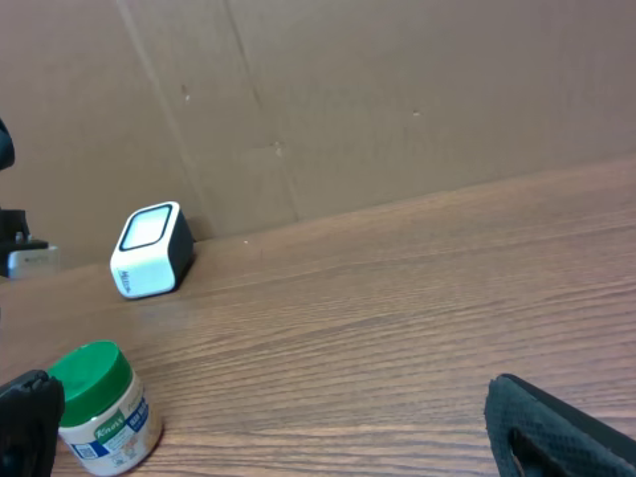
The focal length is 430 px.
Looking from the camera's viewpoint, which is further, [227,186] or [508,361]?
[227,186]

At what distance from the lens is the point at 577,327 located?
33.4 centimetres

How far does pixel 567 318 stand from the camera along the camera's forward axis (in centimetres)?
34.4

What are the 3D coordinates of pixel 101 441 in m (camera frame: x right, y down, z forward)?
(-0.156, 0.147, 0.296)

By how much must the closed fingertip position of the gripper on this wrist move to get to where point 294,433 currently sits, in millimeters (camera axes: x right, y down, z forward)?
(-9, 108, 219)

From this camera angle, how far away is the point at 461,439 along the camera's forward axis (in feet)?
0.912

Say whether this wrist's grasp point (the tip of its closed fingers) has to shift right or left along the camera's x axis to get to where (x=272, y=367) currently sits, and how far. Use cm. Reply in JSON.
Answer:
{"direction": "left", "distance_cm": 3.3}

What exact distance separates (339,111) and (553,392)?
41.0 cm

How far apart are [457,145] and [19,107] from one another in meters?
0.662

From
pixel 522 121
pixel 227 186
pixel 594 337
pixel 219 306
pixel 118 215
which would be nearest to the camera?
pixel 594 337

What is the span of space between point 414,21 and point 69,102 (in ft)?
1.653

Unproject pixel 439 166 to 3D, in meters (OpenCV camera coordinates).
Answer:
(0.162, -0.098, 0.594)

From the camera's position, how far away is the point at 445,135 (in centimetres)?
57.4

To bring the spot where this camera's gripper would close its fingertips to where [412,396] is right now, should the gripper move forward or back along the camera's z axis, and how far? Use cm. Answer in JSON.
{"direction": "forward", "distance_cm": 22.1}

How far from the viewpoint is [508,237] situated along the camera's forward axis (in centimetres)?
46.4

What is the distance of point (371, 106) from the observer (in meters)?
0.567

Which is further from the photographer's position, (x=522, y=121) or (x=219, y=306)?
(x=522, y=121)

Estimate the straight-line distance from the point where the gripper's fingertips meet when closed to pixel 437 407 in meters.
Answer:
0.241

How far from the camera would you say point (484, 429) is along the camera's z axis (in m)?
0.280

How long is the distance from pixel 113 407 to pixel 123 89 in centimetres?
47.1

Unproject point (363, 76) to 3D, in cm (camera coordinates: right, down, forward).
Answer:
(5.7, -20.6, 55.0)

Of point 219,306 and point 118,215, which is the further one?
point 118,215

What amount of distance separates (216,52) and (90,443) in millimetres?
472

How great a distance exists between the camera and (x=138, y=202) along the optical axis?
27.16 inches

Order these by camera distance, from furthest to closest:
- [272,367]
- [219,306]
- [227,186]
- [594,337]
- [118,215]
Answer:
[118,215] → [227,186] → [219,306] → [272,367] → [594,337]

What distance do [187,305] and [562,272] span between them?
401 mm

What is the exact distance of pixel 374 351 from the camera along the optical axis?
1.206 feet
